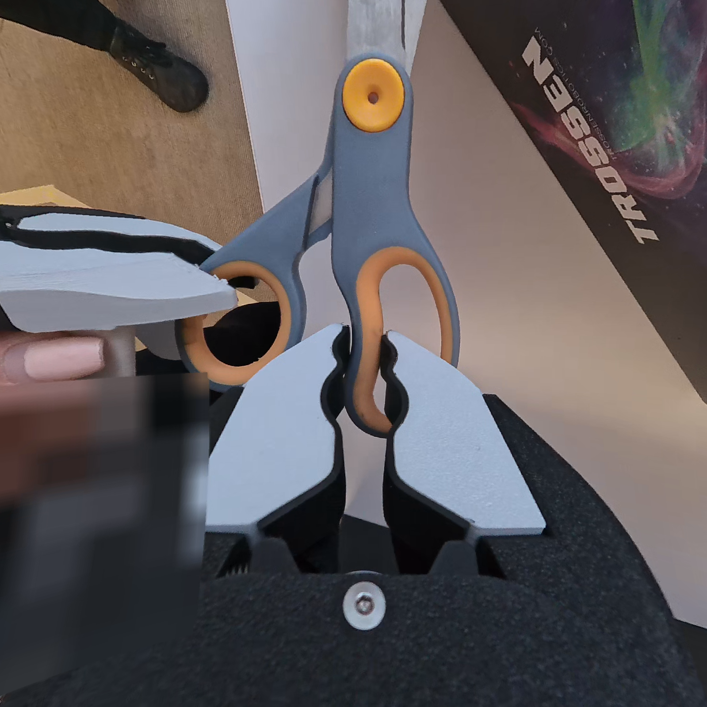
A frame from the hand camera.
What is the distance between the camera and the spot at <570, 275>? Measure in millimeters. 305 millimeters from the camera.
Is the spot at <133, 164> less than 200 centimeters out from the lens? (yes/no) Yes
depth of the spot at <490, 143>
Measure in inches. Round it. Depth: 11 inches.
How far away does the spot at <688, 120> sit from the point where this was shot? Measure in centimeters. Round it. Around 12 centimeters.
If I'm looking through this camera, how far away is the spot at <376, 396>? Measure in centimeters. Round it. I'd say 33 centimeters.
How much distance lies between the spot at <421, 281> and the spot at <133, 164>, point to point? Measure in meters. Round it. That's roughly 1.19 meters.
